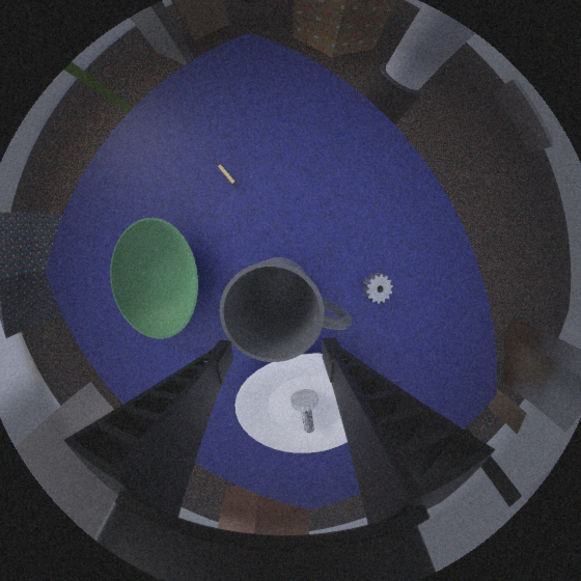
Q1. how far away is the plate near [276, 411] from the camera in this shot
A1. 0.273m or so.

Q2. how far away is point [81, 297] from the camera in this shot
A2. 0.239m or so.

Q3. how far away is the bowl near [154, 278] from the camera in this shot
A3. 0.231m or so.

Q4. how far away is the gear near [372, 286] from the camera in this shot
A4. 0.220m or so.

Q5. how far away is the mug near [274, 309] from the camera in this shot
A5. 0.240m or so.

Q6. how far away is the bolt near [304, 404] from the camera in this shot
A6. 0.232m or so.

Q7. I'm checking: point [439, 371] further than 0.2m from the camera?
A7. Yes

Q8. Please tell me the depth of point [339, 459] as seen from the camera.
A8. It's roughly 0.314m from the lens.

